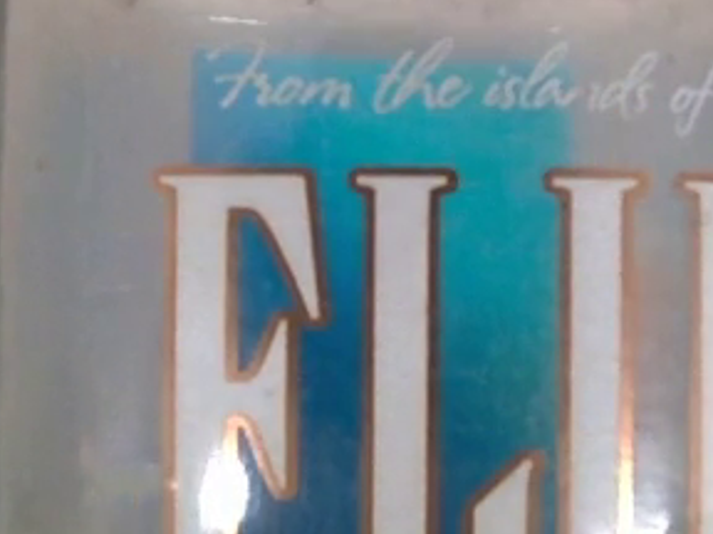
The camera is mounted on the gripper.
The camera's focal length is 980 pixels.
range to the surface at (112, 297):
5.1cm
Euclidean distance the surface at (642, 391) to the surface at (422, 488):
1.2cm
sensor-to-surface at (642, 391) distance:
4.9cm
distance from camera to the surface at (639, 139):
4.8cm
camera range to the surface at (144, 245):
5.1cm
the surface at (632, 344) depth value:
4.9cm
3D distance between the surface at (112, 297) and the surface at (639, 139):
2.8cm
